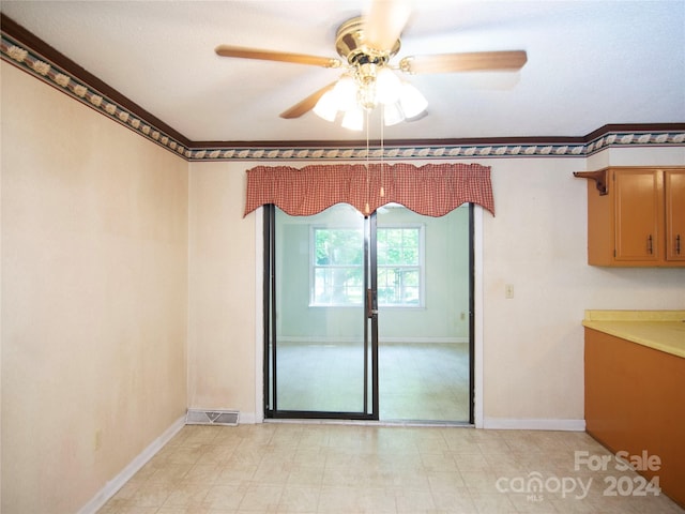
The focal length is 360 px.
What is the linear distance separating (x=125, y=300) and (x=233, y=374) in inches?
46.7

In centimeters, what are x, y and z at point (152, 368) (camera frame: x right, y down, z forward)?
(-139, 82, 263)

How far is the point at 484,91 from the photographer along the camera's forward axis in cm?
212

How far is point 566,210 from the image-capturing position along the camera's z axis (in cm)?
300

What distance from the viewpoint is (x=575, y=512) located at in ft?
6.70

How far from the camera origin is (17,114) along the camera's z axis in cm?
158

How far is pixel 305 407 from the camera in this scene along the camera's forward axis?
10.5ft

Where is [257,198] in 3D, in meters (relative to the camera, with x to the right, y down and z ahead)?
(-0.73, -0.50, 3.09)

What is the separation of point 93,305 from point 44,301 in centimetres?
34

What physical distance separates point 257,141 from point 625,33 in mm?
2495

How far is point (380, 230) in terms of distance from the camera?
3664 mm

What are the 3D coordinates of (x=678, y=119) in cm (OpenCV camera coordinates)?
(239, -98, 255)

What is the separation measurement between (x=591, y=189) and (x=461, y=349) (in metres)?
1.77

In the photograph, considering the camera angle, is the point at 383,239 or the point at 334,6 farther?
the point at 383,239

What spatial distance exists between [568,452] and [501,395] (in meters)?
0.57

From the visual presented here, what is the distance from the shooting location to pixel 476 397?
3.04 metres

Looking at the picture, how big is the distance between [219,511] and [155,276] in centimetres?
161

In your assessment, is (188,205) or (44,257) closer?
(44,257)

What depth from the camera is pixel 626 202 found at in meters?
2.68

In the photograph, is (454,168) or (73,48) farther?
(454,168)

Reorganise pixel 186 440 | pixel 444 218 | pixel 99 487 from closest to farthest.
pixel 99 487
pixel 186 440
pixel 444 218

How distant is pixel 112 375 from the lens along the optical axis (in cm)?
220

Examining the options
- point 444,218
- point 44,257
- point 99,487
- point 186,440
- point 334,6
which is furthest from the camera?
point 444,218
